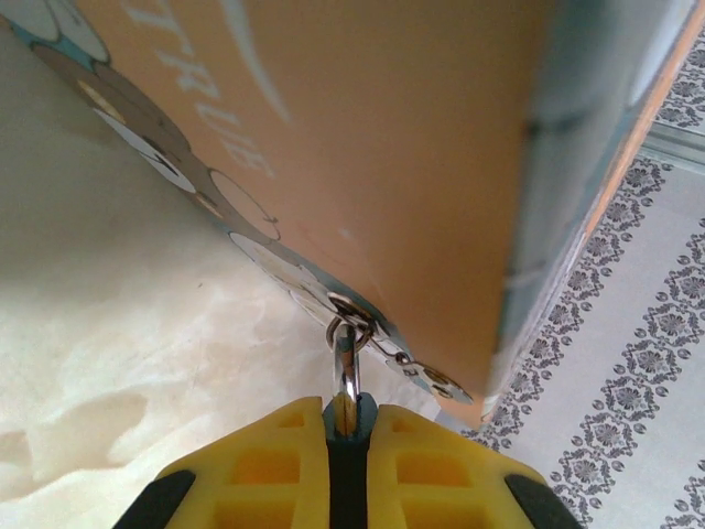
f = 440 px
By my estimate, the spot at (647,419) is 58.8 centimeters from the camera.
By my estimate, the spot at (53,330) is 8.7 centimeters from the camera.
By my estimate, the spot at (250,453) is 7.0 centimeters from the camera.
By my estimate, the spot at (34,456) is 9.8 centimeters from the camera.
